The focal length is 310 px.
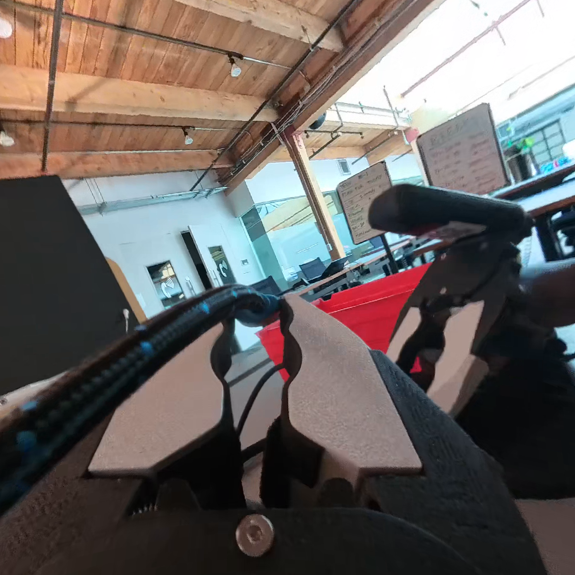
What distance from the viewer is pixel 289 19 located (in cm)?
350.1

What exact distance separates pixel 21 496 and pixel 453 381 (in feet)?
0.75

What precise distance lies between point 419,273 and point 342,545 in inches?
21.47

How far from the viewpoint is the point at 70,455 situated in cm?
5.7

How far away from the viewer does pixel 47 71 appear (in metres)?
2.87

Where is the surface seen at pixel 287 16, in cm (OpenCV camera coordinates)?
(-3.8, -267.9, 350.0)

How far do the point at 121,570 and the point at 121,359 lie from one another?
0.105ft

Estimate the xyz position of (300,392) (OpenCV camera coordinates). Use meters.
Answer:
(0.003, 0.028, 0.078)

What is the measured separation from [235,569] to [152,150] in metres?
5.61

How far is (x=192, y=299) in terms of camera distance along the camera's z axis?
79 millimetres

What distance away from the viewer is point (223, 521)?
0.151 ft

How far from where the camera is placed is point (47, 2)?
95.32 inches

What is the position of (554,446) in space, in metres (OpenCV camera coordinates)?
(0.157, 0.097, 0.192)

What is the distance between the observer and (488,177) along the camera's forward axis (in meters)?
1.37

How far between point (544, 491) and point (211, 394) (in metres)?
0.20

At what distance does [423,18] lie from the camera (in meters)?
3.83

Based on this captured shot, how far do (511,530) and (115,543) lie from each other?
0.07 meters

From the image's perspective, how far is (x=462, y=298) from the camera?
9.68 inches
